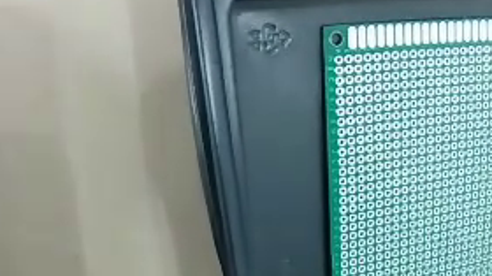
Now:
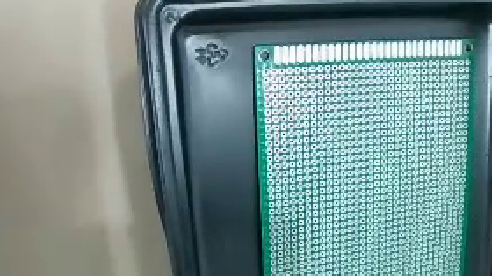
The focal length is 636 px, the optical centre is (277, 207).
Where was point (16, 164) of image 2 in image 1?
out of view
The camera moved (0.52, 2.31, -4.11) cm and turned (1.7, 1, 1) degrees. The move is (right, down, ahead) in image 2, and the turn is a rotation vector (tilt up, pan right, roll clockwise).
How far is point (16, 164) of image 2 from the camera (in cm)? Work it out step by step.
In image 1: out of view, so can't triangulate
Depth: about 17.6 cm
